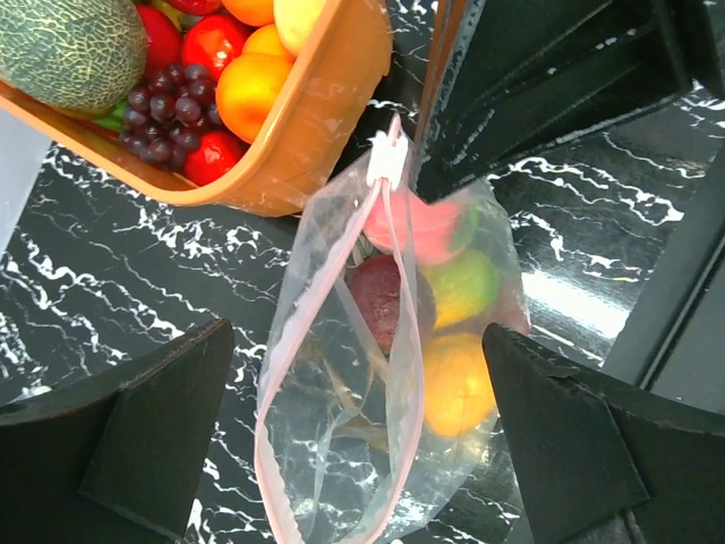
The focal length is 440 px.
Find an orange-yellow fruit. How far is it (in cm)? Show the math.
Pixel: (253, 79)
Edge pixels: (228, 127), (264, 55)
Apparent span = √((264 − 228)² + (127 − 55)²) = 80 px
True span ≈ 6.3 cm
Depth = focal length × true span / apparent span = 440 × 6.3 / 80 = 34.6 cm
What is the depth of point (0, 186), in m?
0.56
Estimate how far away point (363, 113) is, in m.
0.46
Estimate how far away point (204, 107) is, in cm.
39.6
